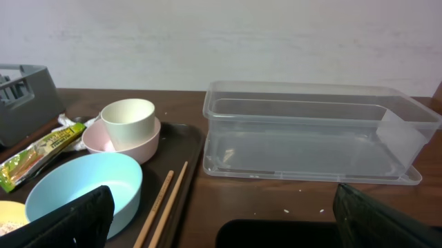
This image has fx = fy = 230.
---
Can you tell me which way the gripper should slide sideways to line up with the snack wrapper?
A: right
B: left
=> B: left
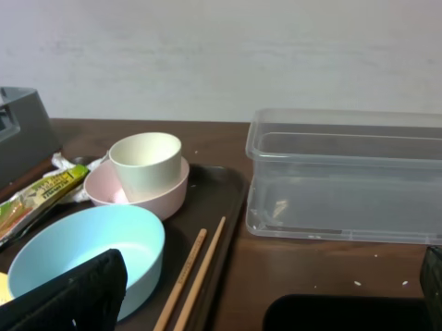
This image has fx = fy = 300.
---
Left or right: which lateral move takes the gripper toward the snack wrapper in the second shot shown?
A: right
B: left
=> B: left
